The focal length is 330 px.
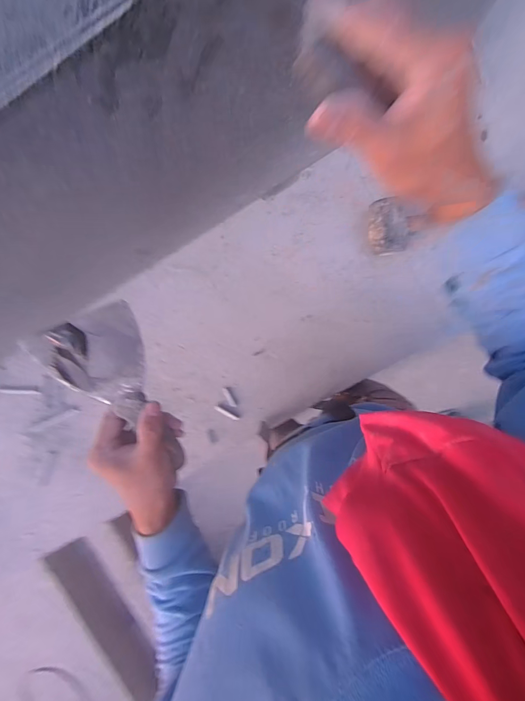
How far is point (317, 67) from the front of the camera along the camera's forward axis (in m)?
0.188

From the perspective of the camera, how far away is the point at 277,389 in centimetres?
68.7

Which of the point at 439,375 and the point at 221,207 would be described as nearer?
the point at 221,207

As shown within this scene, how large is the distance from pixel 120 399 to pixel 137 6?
0.308 metres

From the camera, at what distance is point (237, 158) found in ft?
1.545

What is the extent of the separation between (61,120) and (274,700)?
1.398ft

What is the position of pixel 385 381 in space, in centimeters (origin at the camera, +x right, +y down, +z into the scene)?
(55.4, 14.0, 147.6)

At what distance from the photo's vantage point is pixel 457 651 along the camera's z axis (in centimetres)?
13.9

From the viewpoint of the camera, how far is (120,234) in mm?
499

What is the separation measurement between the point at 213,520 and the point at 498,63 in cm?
102.3

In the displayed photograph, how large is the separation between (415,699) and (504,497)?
99 mm

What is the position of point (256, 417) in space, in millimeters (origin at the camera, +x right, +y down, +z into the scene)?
(-13, 140, 684)

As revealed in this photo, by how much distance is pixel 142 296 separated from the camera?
668 millimetres

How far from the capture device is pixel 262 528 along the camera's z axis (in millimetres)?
301

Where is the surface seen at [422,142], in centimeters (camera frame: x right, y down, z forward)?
(9.9, -12.9, 20.3)

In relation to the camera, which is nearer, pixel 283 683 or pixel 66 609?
pixel 283 683

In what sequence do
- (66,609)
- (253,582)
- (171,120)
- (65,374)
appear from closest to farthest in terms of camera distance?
(253,582)
(65,374)
(171,120)
(66,609)

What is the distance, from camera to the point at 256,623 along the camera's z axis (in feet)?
0.716

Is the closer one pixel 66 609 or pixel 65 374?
pixel 65 374

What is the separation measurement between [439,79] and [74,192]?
352 mm

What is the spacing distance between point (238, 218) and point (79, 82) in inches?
16.31

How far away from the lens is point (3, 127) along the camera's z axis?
25.3 cm

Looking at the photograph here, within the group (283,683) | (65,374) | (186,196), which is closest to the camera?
(283,683)
